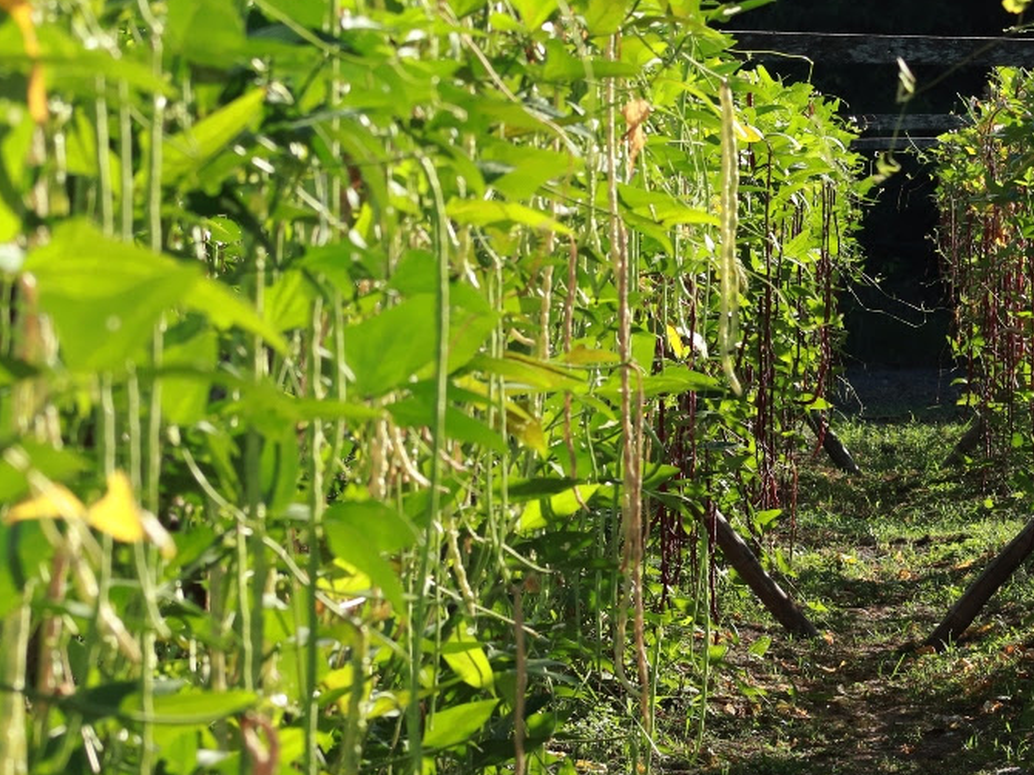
Comparing how far pixel [352, 77] and the green leaf at [124, 297] are from the camera, the farther is pixel [352, 77].
Going straight from pixel [414, 328] to the green leaf at [124, 297] covers 0.27 m.
Pixel [483, 496] appears at a camera distance of 1.75 m.
Seen from the camera, pixel [263, 159] lies at a depth of 1.46 m.
A string stretched from pixel [352, 77] to pixel [483, 496] would measure 0.36 m.
